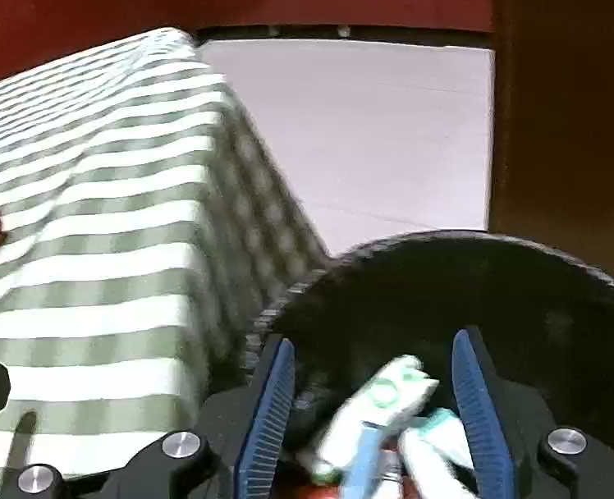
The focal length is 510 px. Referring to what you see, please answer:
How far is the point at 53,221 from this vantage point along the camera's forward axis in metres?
0.235

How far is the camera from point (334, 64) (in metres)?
1.669

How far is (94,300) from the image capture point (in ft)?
0.638

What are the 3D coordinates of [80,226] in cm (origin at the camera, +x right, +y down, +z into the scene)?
(-11.0, -1.0, 22.7)

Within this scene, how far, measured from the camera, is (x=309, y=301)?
25.9 cm

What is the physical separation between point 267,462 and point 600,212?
626mm

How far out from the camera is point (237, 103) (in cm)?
32.5

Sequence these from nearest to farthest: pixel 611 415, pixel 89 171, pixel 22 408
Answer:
pixel 22 408, pixel 611 415, pixel 89 171

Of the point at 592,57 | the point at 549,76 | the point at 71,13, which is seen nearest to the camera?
the point at 592,57

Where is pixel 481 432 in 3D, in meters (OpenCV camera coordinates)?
(0.033, 0.036, 0.088)

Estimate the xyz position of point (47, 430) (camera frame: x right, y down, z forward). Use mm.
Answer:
(-94, 64, 155)

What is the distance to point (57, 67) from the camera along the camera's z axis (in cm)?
51.6

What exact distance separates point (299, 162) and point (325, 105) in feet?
0.956

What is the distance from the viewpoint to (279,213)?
1.222 feet

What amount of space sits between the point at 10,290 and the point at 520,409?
216 mm

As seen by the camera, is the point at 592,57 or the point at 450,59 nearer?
the point at 592,57

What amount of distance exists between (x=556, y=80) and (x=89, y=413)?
21.18 inches

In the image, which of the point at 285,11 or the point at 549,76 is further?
the point at 285,11

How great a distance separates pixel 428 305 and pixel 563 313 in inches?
2.92

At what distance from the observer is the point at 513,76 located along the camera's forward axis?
51.4 cm

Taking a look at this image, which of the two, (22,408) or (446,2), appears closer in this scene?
(22,408)

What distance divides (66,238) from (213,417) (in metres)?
0.166

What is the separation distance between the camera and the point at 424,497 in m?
0.233
